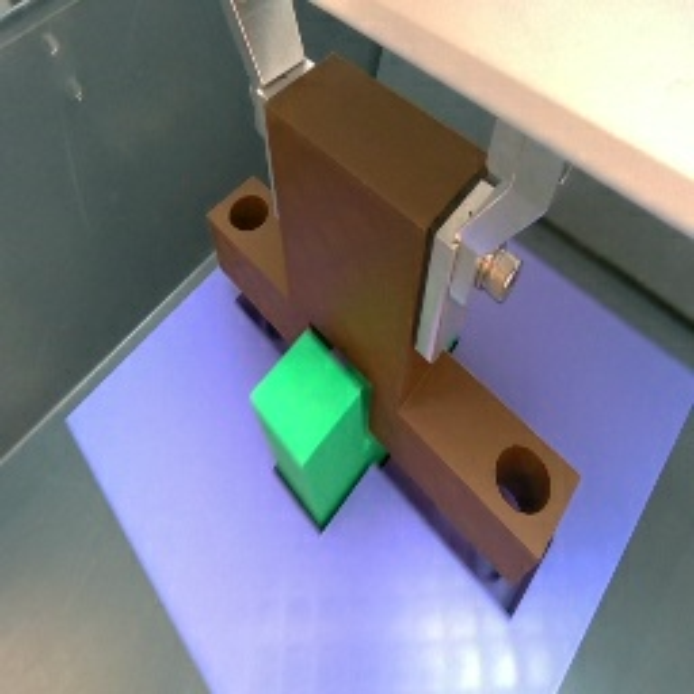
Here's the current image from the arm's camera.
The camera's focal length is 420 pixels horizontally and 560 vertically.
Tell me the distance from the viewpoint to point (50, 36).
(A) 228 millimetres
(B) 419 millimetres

A

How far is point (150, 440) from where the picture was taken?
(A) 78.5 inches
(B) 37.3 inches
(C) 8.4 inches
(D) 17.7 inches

C

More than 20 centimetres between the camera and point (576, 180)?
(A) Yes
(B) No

A

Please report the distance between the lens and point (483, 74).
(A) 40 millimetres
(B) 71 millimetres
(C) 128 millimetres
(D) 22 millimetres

B

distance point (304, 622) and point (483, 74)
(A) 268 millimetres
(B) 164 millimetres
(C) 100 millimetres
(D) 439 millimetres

B

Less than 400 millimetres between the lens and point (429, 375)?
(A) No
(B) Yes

B

